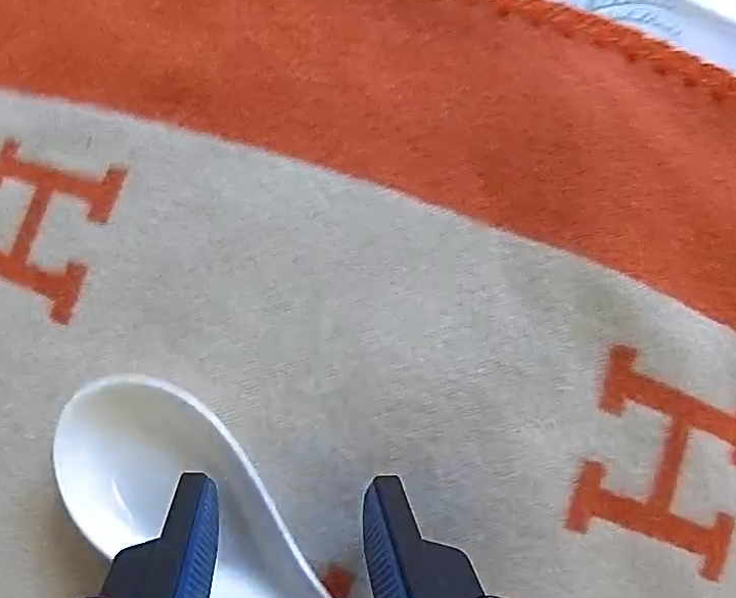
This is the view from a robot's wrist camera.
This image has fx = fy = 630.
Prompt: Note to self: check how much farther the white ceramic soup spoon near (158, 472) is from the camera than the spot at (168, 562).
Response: 0.045 m

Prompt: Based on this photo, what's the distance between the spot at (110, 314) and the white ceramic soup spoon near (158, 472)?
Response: 0.040 m

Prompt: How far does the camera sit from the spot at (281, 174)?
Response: 0.149 m

